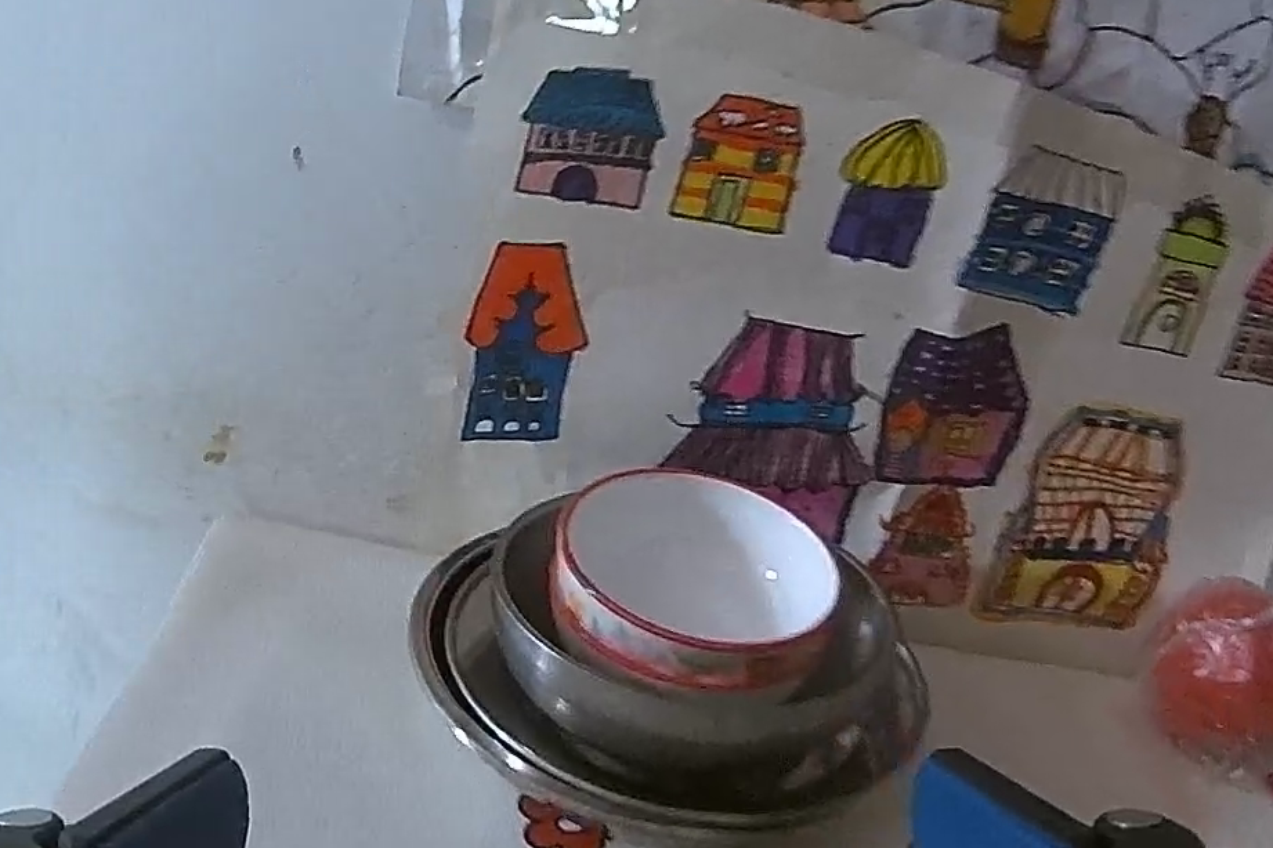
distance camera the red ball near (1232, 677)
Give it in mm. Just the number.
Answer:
340
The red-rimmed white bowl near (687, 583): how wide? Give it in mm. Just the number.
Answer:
86
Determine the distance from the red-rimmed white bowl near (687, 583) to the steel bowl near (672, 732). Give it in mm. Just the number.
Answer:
50
